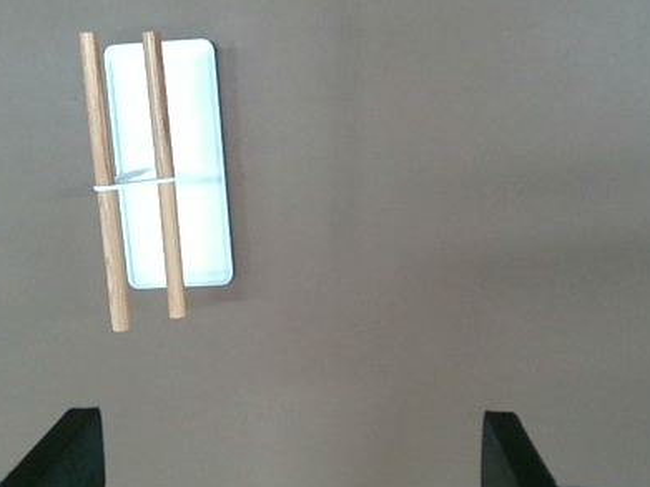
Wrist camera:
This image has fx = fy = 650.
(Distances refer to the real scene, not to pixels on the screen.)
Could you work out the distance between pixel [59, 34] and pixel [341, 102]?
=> It's about 28.3 cm.
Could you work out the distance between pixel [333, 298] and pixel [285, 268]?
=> It's about 5.7 cm.
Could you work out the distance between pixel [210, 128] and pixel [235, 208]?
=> It's about 8.2 cm.
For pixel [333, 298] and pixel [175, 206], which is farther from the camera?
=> Pixel [333, 298] is the farther one.
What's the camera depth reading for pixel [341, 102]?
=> Around 61.9 cm.
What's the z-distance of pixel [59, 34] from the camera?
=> The depth is 61.6 cm.
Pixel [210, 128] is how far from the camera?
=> About 62.2 cm.
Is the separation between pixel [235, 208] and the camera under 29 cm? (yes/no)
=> No
